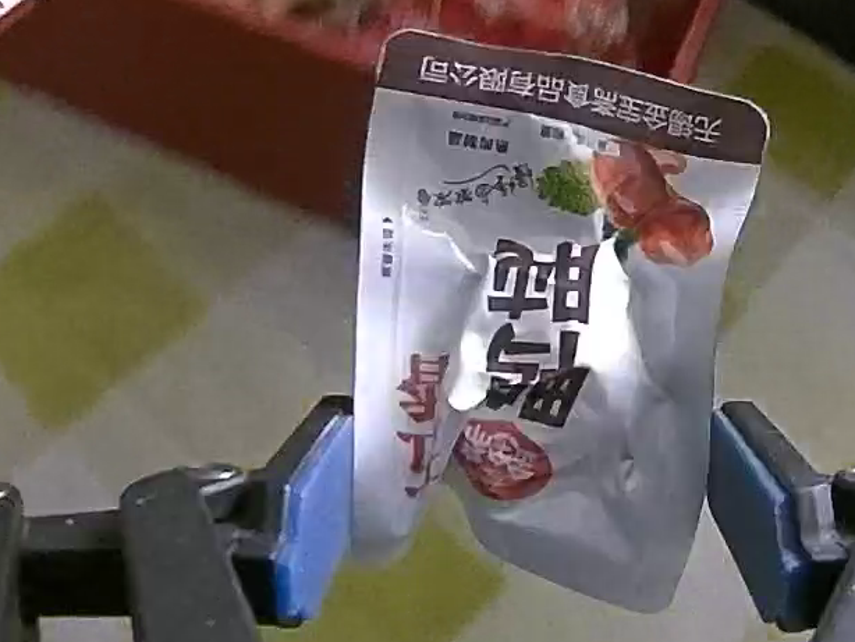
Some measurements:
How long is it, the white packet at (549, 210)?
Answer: About 2.5 in
